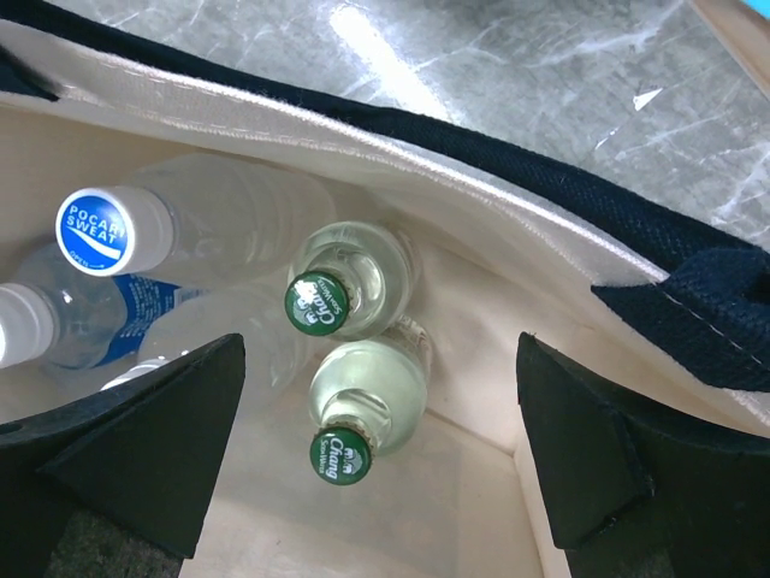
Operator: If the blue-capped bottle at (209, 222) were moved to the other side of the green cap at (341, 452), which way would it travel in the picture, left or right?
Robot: right
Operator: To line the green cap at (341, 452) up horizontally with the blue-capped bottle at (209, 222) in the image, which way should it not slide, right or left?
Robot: right
